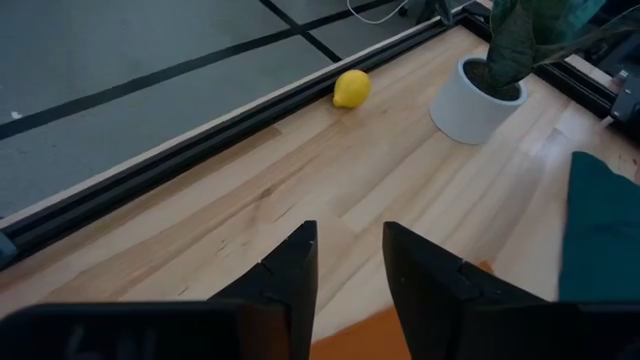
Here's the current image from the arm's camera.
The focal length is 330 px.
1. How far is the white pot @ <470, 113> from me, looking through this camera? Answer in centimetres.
40.1 centimetres
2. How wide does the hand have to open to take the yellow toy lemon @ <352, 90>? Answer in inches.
1.7 inches
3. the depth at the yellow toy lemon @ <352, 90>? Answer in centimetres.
39.8 centimetres
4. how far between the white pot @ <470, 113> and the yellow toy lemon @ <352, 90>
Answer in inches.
5.9 inches
